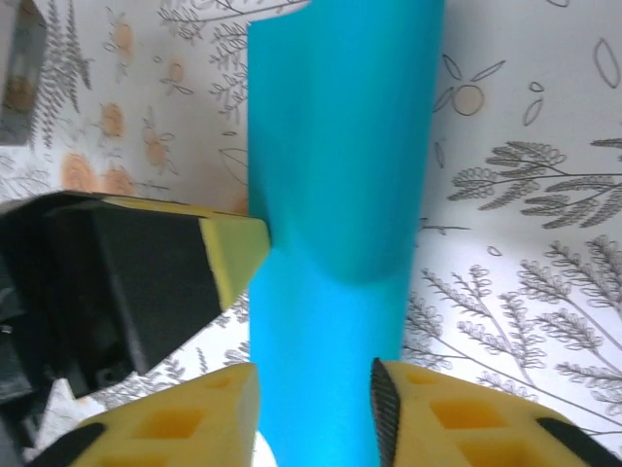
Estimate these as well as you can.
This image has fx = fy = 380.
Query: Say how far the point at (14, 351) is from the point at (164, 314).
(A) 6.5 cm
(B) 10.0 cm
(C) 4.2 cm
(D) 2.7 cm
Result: (C) 4.2 cm
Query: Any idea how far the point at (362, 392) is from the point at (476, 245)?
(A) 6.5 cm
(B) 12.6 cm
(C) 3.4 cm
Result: (A) 6.5 cm
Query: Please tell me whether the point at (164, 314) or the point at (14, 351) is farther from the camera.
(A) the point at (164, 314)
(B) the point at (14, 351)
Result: (A) the point at (164, 314)
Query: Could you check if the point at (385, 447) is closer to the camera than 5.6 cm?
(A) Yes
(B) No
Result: (B) No
